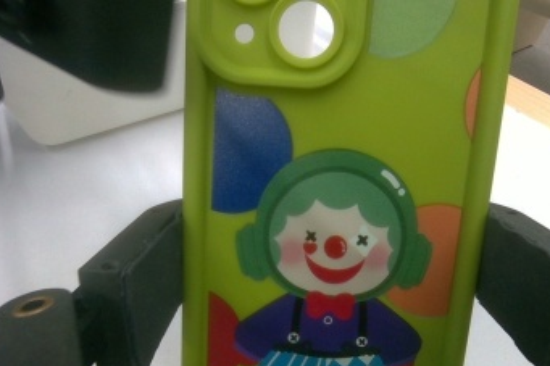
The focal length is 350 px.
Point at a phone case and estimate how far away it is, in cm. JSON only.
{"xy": [345, 91], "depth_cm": 8.0}
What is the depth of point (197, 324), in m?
0.088
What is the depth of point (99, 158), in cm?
28.5
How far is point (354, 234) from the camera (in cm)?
8.4
